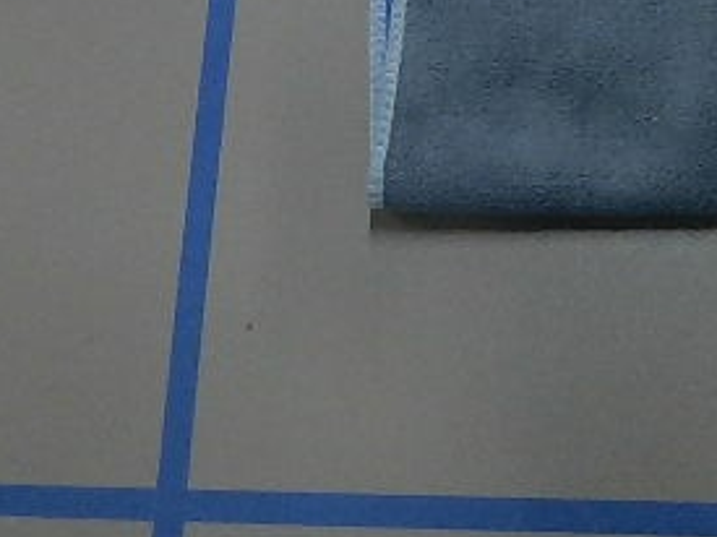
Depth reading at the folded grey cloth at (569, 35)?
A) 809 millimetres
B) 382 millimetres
B
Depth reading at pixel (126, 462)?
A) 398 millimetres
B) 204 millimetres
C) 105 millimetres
A
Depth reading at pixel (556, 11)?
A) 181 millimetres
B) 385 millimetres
B
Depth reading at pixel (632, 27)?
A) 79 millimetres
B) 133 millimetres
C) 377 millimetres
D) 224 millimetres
C
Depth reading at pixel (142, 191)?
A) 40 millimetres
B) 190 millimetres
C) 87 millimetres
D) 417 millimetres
D
